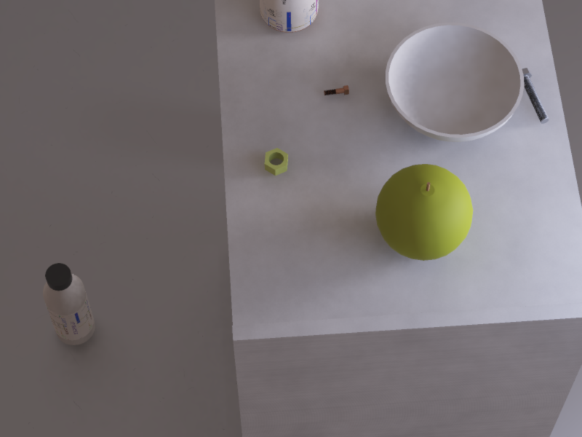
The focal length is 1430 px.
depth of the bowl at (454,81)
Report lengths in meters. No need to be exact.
About 1.3 m.
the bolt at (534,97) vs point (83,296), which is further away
I think point (83,296).
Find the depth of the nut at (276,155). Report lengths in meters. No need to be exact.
The nut at (276,155) sits about 1.2 m away.
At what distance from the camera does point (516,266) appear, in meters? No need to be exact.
Roughly 1.2 m from the viewpoint.
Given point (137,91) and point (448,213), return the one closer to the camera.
Point (448,213), by the look of it.
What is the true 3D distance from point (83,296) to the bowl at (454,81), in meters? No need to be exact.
Approximately 0.6 m.
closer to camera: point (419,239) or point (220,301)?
Point (419,239) sits closer.
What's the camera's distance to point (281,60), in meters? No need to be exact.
Its depth is about 1.3 m.
